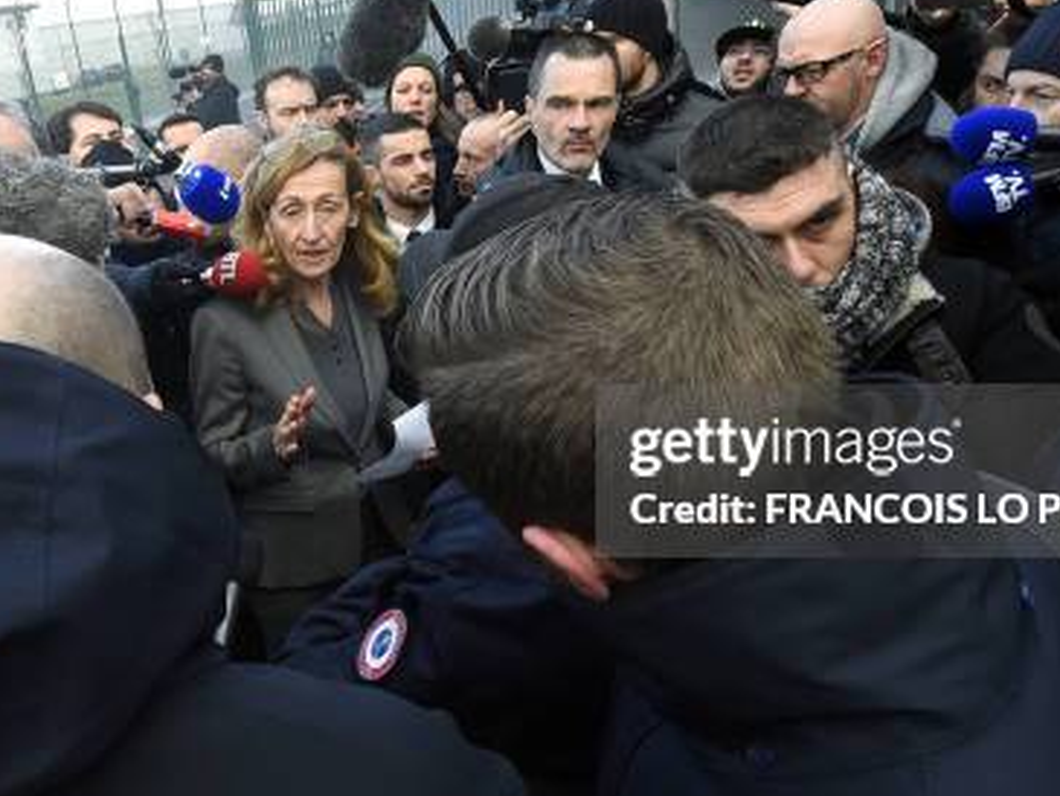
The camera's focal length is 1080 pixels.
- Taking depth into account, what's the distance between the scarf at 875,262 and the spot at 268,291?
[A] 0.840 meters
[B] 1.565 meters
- [A] 0.840 meters
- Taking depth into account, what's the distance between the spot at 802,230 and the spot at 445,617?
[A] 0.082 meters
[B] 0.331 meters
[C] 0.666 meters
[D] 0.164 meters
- [C] 0.666 meters
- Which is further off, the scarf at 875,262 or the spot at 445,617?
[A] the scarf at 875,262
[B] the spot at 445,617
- [A] the scarf at 875,262
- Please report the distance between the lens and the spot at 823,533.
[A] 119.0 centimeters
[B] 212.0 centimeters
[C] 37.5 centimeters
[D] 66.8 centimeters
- [D] 66.8 centimeters
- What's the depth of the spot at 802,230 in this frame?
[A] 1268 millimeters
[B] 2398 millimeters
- [A] 1268 millimeters
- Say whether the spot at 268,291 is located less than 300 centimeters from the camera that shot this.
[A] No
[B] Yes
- [B] Yes
